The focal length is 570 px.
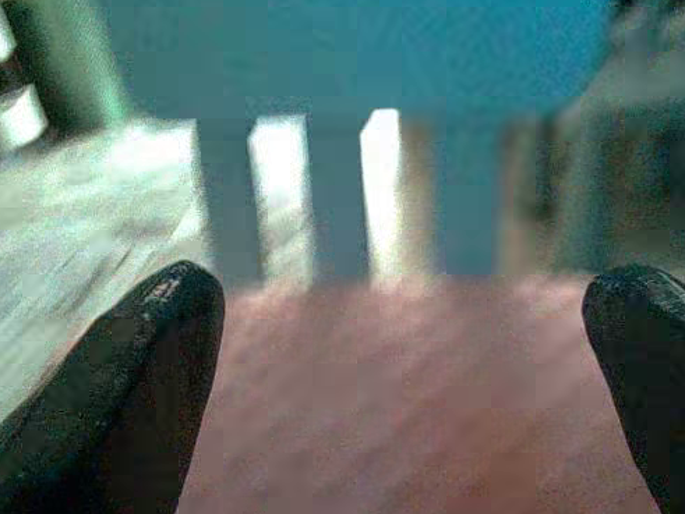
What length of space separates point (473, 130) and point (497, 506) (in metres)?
0.226

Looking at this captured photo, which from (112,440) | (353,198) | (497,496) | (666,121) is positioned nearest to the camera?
(112,440)

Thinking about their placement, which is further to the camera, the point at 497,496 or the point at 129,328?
the point at 497,496

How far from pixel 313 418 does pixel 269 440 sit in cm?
1.9

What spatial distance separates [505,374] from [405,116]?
18.6 cm

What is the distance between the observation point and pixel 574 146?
0.886 metres

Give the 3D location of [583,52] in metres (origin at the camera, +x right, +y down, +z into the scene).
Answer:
(0.135, -0.115, 0.312)

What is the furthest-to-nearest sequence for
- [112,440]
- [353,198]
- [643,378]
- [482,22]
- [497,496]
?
[353,198], [482,22], [497,496], [643,378], [112,440]

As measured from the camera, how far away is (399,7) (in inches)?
13.01

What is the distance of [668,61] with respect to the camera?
0.945 metres

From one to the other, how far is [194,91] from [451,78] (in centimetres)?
18.3

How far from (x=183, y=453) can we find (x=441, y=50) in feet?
0.994

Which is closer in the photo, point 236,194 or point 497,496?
point 497,496

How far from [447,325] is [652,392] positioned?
0.618ft

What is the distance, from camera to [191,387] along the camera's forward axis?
8.7cm

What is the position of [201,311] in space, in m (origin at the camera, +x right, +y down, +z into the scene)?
(-0.022, 0.009, 0.091)

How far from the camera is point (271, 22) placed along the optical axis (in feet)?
1.185

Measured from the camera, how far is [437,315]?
27.8cm

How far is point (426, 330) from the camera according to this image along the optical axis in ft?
0.876

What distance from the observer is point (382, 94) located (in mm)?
357

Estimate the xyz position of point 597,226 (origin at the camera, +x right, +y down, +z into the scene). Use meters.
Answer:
(0.435, -0.052, 0.954)

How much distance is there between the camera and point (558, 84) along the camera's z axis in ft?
1.062
